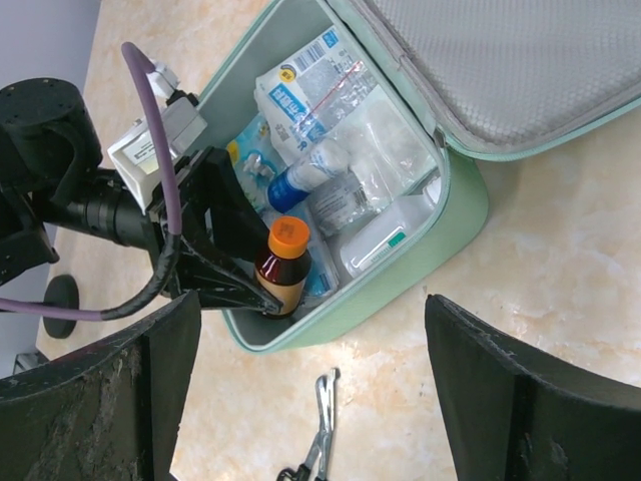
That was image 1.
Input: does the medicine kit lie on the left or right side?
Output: right
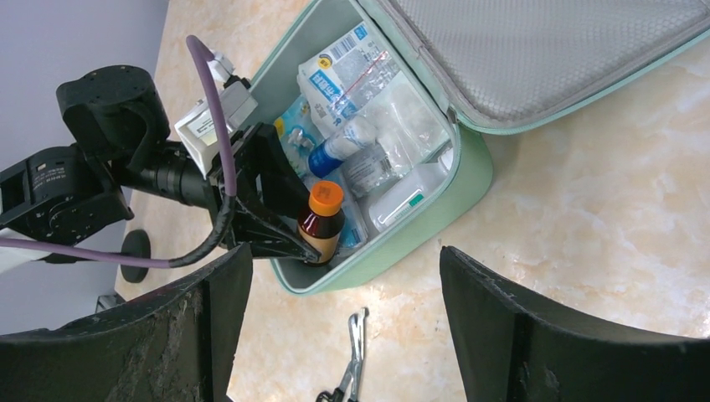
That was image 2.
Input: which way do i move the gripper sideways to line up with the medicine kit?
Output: right
